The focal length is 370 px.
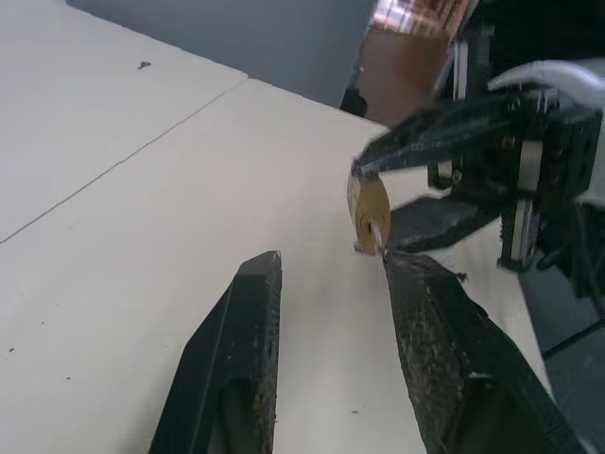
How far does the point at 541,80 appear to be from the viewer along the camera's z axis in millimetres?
160

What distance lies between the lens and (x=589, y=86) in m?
0.160

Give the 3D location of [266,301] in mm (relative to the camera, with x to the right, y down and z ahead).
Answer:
(-7, 14, 73)

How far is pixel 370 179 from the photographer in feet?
0.364

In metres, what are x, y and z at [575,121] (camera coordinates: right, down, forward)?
(0.101, -0.040, 0.135)

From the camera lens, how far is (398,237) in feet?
0.439

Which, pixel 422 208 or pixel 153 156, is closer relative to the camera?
pixel 422 208

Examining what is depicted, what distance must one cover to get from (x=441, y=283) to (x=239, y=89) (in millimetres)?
531

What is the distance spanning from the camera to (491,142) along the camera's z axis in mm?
138

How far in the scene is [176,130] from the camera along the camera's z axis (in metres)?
0.405

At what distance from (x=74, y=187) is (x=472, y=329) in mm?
318

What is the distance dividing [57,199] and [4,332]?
116 millimetres

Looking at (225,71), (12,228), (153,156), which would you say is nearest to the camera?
(12,228)

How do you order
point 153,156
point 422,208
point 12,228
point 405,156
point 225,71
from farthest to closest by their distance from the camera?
point 225,71
point 153,156
point 12,228
point 422,208
point 405,156

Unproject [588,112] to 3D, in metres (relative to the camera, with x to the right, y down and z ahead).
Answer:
(0.111, -0.045, 0.142)

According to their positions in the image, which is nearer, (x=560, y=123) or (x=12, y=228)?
(x=560, y=123)

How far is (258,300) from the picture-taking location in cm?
7.2

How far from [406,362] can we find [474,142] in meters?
0.086

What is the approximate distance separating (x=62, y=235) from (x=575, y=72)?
315 millimetres

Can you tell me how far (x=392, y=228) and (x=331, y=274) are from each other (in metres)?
0.166

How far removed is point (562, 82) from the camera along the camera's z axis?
6.46 inches

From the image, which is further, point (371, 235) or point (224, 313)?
point (371, 235)

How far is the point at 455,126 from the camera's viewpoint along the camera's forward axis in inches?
4.83
